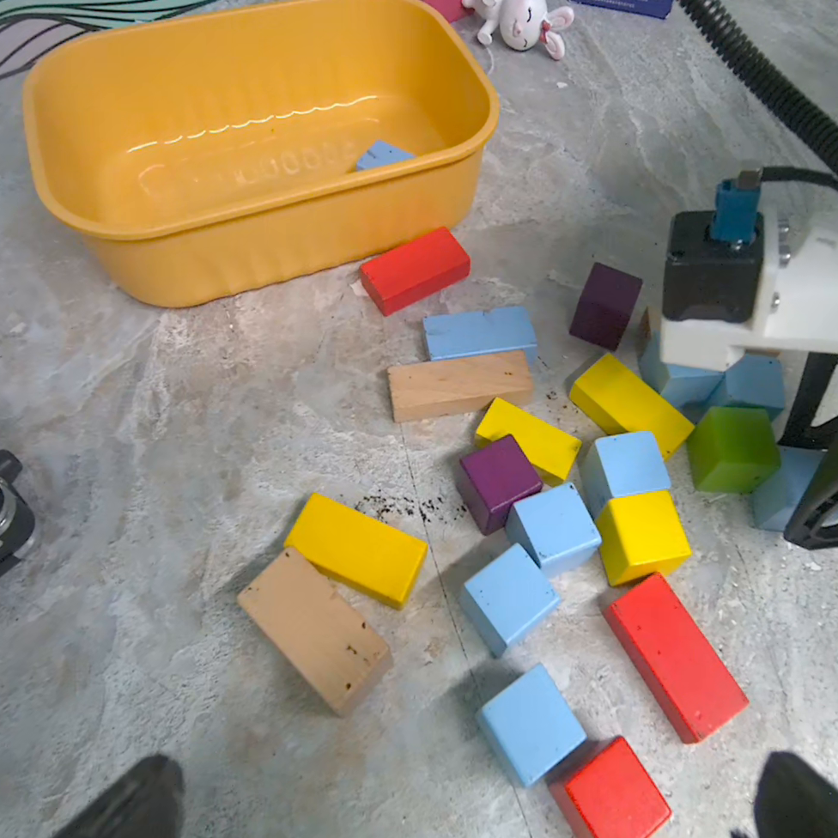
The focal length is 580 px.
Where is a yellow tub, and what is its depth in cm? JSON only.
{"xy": [226, 250], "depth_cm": 30.0}
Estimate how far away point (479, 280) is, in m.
0.359
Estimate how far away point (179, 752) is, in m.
0.231
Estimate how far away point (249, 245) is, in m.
0.304
